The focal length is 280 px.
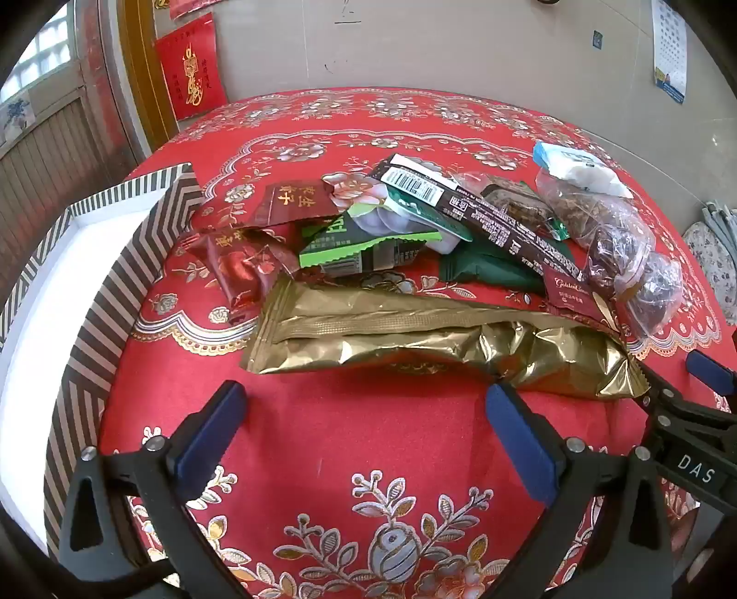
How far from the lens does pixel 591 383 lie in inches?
3.70

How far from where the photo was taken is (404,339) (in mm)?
93

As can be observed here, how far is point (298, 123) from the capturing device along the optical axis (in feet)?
1.004

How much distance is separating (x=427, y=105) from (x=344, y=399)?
0.453m

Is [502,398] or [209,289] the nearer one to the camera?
[502,398]

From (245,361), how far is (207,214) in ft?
0.514

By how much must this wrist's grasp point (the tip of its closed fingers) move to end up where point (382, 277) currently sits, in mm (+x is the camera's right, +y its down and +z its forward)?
(9, -49, 19)

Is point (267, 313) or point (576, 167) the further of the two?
point (576, 167)

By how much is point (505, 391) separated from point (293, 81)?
653mm

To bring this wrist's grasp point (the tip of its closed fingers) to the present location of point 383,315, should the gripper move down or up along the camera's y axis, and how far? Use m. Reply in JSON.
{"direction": "up", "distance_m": 0.031}

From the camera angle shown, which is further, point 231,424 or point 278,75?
point 278,75

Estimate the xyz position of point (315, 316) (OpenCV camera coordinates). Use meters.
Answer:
(-0.018, 0.004, 0.101)

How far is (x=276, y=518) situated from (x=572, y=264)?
198 mm

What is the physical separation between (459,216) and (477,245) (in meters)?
0.021

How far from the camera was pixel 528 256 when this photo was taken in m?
0.131

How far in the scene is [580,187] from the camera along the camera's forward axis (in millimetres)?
145

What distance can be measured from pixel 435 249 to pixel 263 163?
0.192 meters

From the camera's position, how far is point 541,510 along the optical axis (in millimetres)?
78

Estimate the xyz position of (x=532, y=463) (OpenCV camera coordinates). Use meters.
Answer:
(0.051, 0.049, 0.065)

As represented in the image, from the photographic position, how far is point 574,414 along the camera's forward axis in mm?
101

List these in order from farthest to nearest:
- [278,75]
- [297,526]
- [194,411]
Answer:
[278,75]
[194,411]
[297,526]

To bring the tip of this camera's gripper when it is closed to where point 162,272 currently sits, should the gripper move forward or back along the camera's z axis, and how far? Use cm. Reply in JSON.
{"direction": "forward", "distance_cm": 2.5}

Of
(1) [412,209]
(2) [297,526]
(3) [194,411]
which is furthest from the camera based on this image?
(1) [412,209]

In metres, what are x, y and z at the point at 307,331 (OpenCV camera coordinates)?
(-0.020, 0.009, 0.097)

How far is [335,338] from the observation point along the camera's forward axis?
96 mm

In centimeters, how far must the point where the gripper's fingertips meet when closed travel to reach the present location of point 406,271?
6.2

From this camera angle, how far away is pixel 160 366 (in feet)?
0.383
